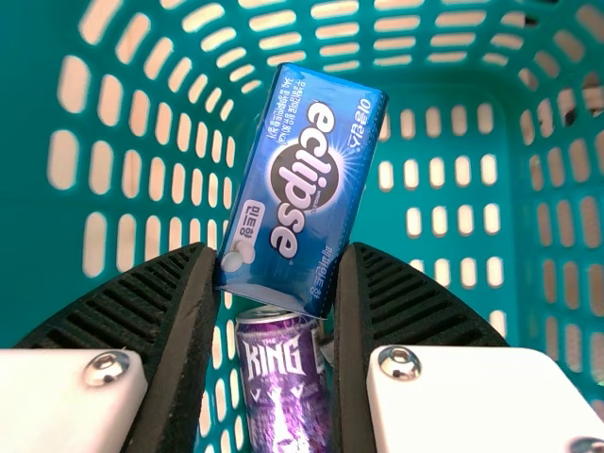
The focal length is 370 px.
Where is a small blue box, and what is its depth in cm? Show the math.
Pixel: (309, 160)
Edges: (268, 303), (331, 76)
Apparent span = √((331 − 268)² + (303 − 76)²) = 236 px
Actual span ≈ 7.6 cm
Distance = focal length × actual span ÷ apparent span = 370 × 7.6 ÷ 236 = 11.9 cm
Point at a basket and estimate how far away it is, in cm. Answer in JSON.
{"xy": [133, 99], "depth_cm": 17.2}
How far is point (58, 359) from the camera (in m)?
0.066
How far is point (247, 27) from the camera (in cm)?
20.5
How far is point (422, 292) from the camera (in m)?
0.096
